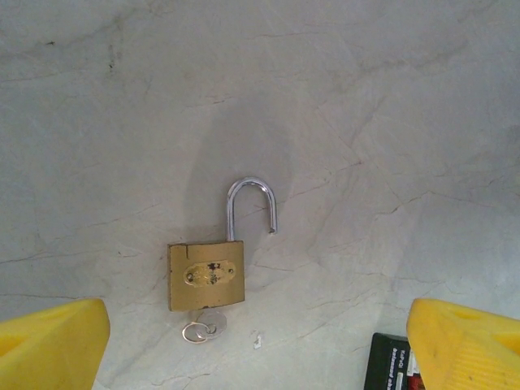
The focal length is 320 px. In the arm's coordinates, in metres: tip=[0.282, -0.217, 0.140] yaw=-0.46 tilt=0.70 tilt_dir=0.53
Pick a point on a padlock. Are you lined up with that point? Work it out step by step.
Padlock: pixel (205, 275)
Going straight down, the gripper lands at: (182, 275)
Offset right in the image: about 0.013 m
Offset up in the image: about 0.000 m
Image right, in the arm's axes = (cos(yaw), sin(yaw)) = (cos(-0.46), sin(-0.46)) = (0.896, -0.444)
Image up, in the arm's axes = (-sin(yaw), cos(yaw)) = (0.444, 0.896)
Move = offset right * image right + offset up * image up = 0.013 * (0.896, -0.444) + 0.000 * (0.444, 0.896) = (0.012, -0.006) m
New position = tip + move = (0.282, -0.217) + (0.012, -0.006) = (0.294, -0.223) m
Length of the move = sqrt(0.012^2 + (-0.006)^2) = 0.013 m
Lined up (within 0.02 m)? 0.013 < 0.02, so yes
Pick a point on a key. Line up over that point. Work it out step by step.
Key: pixel (205, 327)
Going straight down, the gripper lands at: (182, 275)
Offset right in the image: about 0.018 m
Offset up in the image: about -0.036 m
Image right, in the arm's axes = (cos(yaw), sin(yaw)) = (cos(-0.46), sin(-0.46)) = (0.896, -0.444)
Image up, in the arm's axes = (-sin(yaw), cos(yaw)) = (0.444, 0.896)
Move = offset right * image right + offset up * image up = 0.018 * (0.896, -0.444) + (-0.036) * (0.444, 0.896) = (0.000, -0.040) m
New position = tip + move = (0.282, -0.217) + (0.000, -0.040) = (0.282, -0.257) m
Length of the move = sqrt(0.000^2 + (-0.040)^2) = 0.040 m
Lined up before the move (within 0.02 m)? 0.040 >= 0.02, so no
